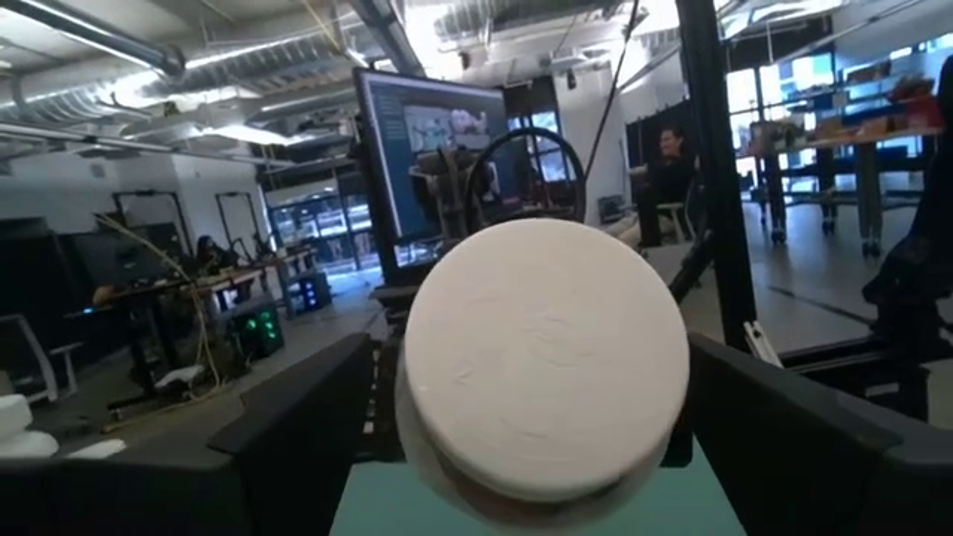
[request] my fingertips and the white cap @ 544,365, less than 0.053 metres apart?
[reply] Yes
